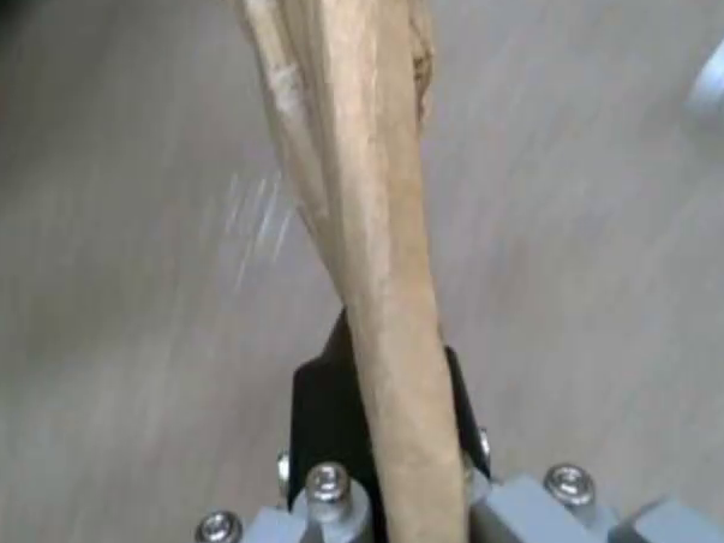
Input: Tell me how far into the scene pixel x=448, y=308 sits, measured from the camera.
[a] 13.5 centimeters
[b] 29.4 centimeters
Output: [b]
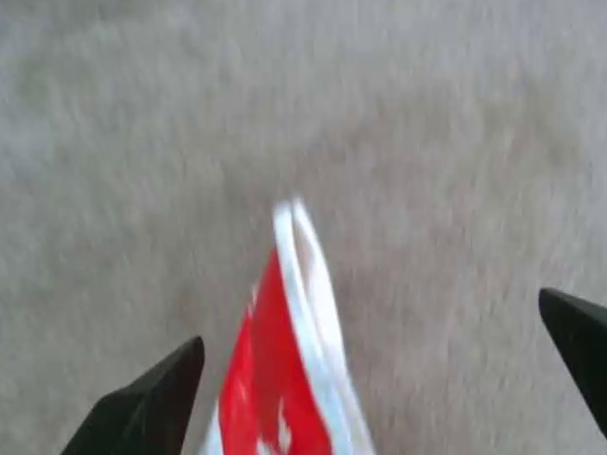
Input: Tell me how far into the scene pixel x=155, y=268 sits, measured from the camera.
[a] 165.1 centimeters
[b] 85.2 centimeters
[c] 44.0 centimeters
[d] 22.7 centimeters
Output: [d]
